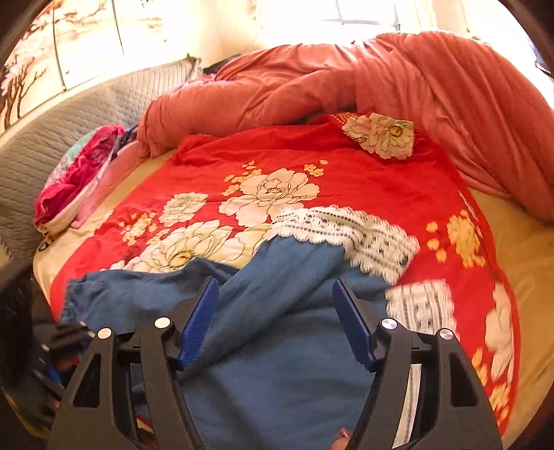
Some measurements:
**How much distance lies between the red floral blanket at pixel column 346, row 172 and the coral duvet at pixel column 398, row 76, point to point?**
28.8 cm

**Between the spot at column 116, row 337 and the coral duvet at pixel column 398, row 76, how much farther out is the latter?**
27.1 cm

**how far apart the spot at column 155, row 238 and the pants at pixel column 277, row 346**
30.2 cm

**How far off is the red floral blanket at pixel column 346, row 172 from whoever took this picture?**
36.9 cm

**Answer this for the image: the pants at pixel column 277, row 346 closer to the camera than the spot at column 276, row 179? (Y/N)**
Y

**What's the camera depth reading for the spot at column 278, row 46?**
54.1 cm

